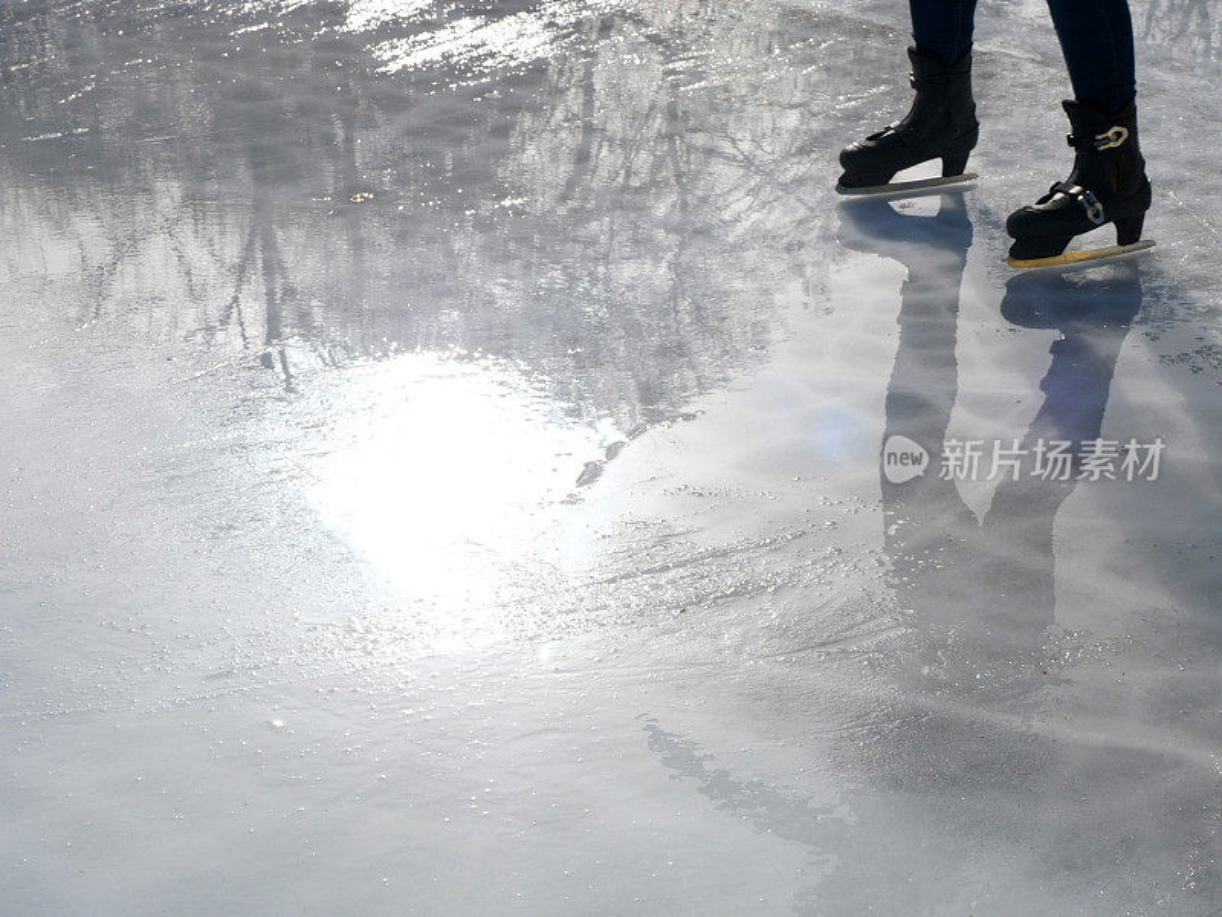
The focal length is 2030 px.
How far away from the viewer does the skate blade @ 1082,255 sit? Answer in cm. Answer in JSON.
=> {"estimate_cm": 380}
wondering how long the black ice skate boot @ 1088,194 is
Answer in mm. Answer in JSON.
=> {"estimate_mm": 340}
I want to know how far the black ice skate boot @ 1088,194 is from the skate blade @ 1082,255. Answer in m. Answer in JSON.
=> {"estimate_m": 0.12}
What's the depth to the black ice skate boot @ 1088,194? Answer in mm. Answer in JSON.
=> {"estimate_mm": 3755}
